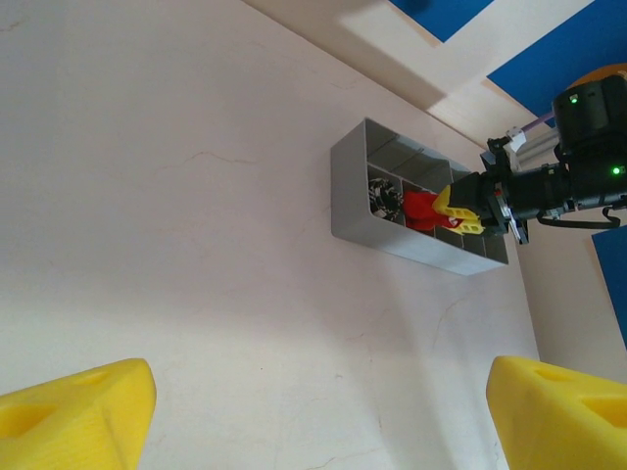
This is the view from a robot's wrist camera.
Question: Depth comparison between pixel (104,224) and pixel (404,341): which is farther?
Answer: pixel (404,341)

Question: Compute the depth of the tray @ (392,235) in camera coordinates. Give it in centimetres. Round it.
Answer: 52 cm

Question: Estimate the real-world distance between pixel (404,341) and the tray @ (392,235). Give it in centimetres. Round it.
Answer: 15 cm

Question: camera to pixel (168,230) distance pls
Give it in centimetres. Round it.
Answer: 40 cm

